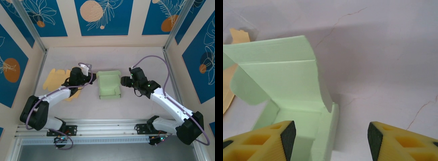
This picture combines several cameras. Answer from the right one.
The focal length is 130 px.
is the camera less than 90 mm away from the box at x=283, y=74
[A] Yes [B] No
B
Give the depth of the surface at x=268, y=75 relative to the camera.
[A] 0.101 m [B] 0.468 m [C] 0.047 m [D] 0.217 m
D
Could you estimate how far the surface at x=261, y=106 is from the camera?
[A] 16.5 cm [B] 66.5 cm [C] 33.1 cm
C
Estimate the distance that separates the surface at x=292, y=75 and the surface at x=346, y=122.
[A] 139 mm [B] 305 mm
A
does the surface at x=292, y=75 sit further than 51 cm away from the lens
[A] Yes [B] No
B
